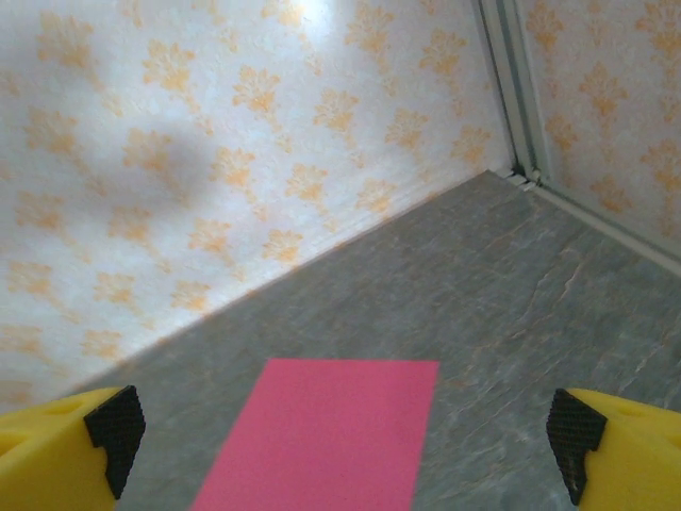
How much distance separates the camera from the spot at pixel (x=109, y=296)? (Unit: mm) approximately 539 mm
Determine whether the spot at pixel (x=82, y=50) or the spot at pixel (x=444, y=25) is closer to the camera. the spot at pixel (x=82, y=50)
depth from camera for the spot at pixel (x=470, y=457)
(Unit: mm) approximately 285 mm
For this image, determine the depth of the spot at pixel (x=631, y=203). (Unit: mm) approximately 432 mm
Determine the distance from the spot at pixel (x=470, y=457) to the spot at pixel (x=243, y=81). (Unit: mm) approximately 425 mm
